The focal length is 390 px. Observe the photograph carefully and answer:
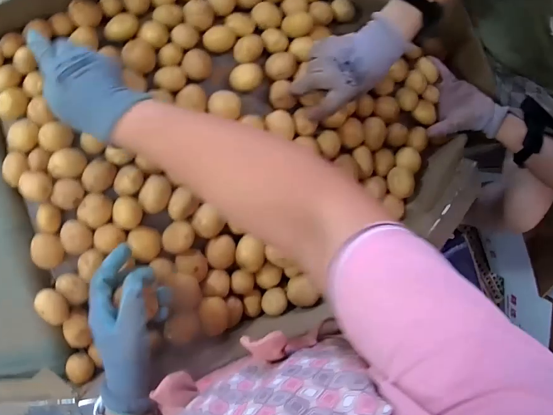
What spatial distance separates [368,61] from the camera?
0.445 metres

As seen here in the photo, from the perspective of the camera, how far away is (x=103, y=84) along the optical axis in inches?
13.40

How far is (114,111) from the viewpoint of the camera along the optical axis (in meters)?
0.335

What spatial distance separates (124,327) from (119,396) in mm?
82

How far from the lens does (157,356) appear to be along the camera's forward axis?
18.20 inches

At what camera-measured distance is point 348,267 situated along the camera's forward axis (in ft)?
0.850

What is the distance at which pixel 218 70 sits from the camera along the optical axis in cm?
52.6

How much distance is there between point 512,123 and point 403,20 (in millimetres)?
275

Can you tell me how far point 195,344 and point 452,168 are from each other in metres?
0.458

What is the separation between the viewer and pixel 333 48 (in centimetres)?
45.5

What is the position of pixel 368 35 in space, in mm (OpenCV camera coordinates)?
(123, -213, 442)

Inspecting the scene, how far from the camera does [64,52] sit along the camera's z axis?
360mm

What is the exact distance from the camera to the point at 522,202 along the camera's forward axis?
0.588 metres

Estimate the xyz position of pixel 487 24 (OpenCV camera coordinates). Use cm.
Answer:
(45.9, -37.2, 65.3)

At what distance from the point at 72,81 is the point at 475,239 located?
47.49 inches

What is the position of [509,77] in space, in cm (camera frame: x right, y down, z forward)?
(51.0, -27.0, 67.7)
